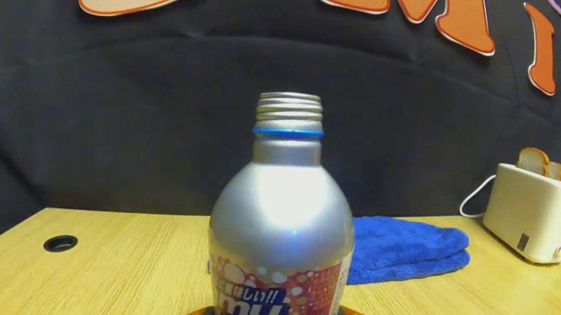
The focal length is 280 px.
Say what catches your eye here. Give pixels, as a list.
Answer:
- water bottle [277,262]

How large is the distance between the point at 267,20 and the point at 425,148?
356 mm

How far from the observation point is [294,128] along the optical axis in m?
0.10

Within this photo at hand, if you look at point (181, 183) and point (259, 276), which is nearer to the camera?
point (259, 276)

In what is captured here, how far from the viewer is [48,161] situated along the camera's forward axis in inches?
13.62

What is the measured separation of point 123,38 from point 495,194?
29.63 inches

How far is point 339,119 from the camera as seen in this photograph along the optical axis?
1.346 ft

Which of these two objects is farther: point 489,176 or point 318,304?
point 489,176

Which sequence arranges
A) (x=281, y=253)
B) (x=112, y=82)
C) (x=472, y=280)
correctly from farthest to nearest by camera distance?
(x=112, y=82), (x=472, y=280), (x=281, y=253)

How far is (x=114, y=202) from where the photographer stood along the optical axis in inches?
15.59

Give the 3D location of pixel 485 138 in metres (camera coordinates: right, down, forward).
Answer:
(0.415, -0.064, 0.434)

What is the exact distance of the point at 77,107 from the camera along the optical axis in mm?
339

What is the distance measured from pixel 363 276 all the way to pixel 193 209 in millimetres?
294

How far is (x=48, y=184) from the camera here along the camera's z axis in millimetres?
356

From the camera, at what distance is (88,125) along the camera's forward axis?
0.35 meters

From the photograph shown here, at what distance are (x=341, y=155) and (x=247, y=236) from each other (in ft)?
1.19

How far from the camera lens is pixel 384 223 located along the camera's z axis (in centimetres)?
38.3

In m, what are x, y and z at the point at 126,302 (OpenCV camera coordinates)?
(-0.151, 0.155, 0.194)
